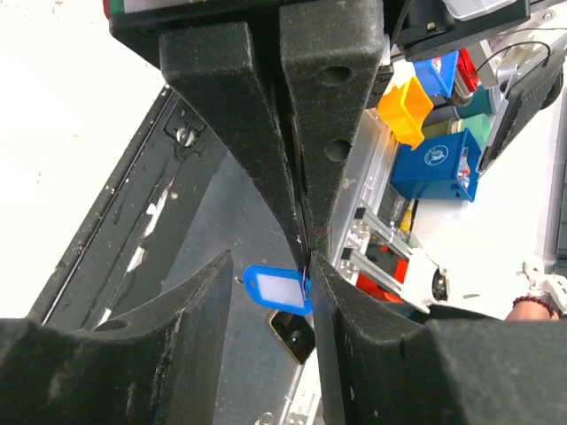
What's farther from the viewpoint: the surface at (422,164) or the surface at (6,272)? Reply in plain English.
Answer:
My answer is the surface at (422,164).
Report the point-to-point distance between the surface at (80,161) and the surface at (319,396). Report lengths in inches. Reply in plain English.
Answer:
Looks like 27.0 inches.
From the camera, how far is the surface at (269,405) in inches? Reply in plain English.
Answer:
Maybe 27.4 inches.
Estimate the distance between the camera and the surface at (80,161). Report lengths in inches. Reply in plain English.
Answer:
Approximately 18.4 inches.
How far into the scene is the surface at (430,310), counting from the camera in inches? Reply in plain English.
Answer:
It's roughly 41.5 inches from the lens.
